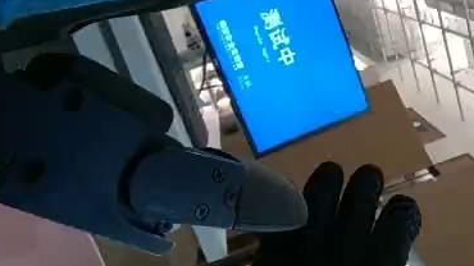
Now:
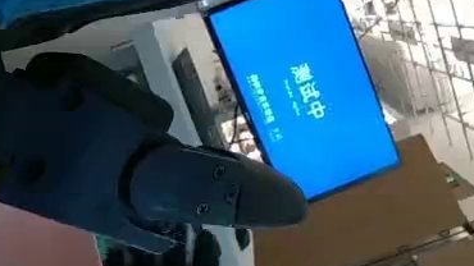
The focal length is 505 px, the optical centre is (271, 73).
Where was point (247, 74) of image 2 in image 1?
[216, 21]
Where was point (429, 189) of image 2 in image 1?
[397, 134]
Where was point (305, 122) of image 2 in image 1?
[275, 68]
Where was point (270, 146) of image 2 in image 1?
[240, 93]
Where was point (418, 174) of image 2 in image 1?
[386, 119]
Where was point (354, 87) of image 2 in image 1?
[325, 34]
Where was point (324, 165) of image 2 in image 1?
[294, 112]
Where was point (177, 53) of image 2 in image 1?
out of view
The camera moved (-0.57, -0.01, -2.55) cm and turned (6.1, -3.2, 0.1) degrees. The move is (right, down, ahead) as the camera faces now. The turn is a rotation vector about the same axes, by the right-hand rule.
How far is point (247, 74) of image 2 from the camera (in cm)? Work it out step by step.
Match in image 1: (216, 21)
Lens distortion: small
Without the rotation = (216, 21) rotated by (-6.1, 3.2, -0.1) degrees = (245, 75)
Disparity in x = 245 − 247 = -2 px, too small to triangulate
Depth by eye ≈ 127.6 cm
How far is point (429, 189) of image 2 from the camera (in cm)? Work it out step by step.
Match in image 1: (397, 134)
Lens distortion: small
Without the rotation = (397, 134) rotated by (-6.1, 3.2, -0.1) degrees = (430, 191)
Disparity in y = 191 − 189 = 2 px, too small to triangulate
Depth by eye ≈ 350.7 cm
